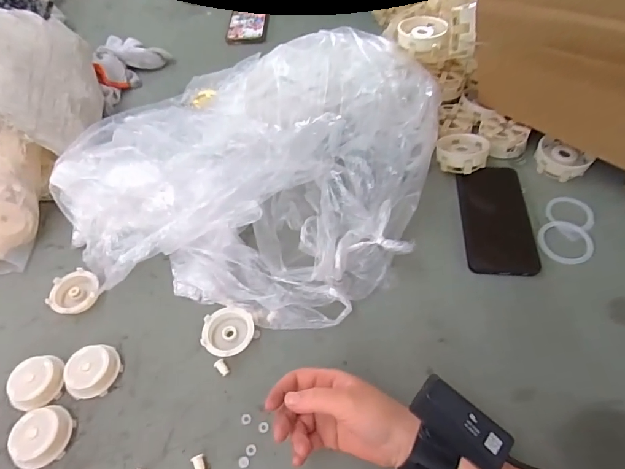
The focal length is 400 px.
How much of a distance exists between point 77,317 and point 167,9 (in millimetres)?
739

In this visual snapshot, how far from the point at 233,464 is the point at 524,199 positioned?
0.45m

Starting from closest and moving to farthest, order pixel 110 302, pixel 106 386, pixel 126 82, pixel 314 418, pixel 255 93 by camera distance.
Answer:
pixel 314 418, pixel 106 386, pixel 110 302, pixel 255 93, pixel 126 82

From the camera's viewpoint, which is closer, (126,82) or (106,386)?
(106,386)

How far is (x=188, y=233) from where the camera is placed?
15.56 inches

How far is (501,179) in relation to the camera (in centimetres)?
56.8

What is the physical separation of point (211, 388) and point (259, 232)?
175mm

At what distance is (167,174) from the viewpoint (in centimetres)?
40.3

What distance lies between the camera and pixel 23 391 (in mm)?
399

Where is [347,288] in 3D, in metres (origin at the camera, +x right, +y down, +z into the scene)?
(0.038, 0.060, 0.447)

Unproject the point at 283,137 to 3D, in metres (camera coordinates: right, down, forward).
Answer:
(-0.031, -0.105, 0.436)

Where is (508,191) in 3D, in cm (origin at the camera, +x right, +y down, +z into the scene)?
(26.7, -5.9, 55.1)

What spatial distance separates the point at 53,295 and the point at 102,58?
44.8 centimetres

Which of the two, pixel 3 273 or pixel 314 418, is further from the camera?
pixel 3 273

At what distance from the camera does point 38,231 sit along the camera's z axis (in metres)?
0.55

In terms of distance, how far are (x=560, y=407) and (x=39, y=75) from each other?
73.3 cm

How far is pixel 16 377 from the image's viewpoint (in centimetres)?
40.6

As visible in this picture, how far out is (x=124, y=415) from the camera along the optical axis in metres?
0.40

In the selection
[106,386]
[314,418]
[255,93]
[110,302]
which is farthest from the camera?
[255,93]

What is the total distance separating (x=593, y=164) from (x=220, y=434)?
0.54 metres

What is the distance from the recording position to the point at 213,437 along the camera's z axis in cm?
38.0

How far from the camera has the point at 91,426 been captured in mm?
397

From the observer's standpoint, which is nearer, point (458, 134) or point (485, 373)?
point (485, 373)
